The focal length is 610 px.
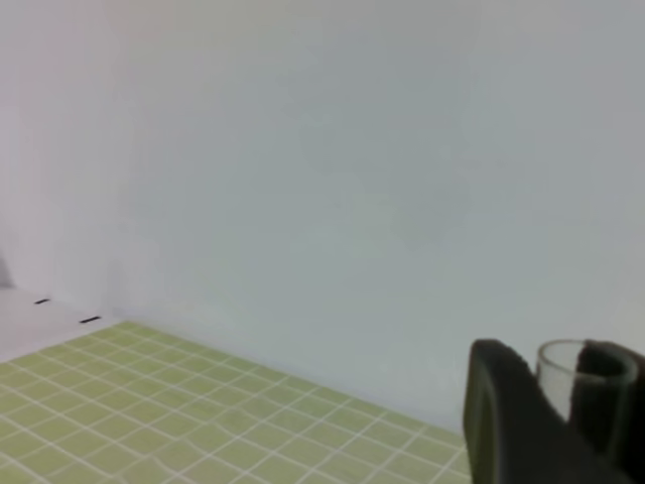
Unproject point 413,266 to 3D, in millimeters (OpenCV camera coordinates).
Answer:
(106, 8, 640)

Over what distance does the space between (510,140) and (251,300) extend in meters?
0.386

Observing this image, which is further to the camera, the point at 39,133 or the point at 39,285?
the point at 39,285

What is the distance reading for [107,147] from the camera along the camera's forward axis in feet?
2.999

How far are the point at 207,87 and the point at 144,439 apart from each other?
423 millimetres

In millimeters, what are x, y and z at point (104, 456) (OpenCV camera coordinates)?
(-198, 188, 587)

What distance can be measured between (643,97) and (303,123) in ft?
1.111

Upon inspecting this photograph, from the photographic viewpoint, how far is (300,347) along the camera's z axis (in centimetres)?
75.8

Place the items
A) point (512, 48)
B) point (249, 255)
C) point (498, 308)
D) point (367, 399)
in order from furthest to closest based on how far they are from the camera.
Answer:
point (249, 255)
point (367, 399)
point (498, 308)
point (512, 48)

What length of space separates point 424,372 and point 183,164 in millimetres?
416

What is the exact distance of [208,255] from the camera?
82.7cm

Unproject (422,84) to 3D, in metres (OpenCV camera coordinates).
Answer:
(0.106, -0.168, 0.593)

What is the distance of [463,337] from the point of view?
62.2 centimetres

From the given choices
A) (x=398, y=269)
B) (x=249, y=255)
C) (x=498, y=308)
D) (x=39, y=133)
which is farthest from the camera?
(x=39, y=133)

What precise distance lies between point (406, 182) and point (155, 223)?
1.349 ft

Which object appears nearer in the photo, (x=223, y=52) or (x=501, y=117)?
(x=501, y=117)

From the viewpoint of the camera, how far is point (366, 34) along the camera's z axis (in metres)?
0.618

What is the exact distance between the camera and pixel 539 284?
0.566 m

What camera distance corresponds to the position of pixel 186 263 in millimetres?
857

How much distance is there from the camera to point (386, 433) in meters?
0.641

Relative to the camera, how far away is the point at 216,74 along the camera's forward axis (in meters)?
0.754

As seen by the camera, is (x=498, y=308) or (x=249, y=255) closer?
(x=498, y=308)

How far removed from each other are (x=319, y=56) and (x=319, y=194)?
147 mm
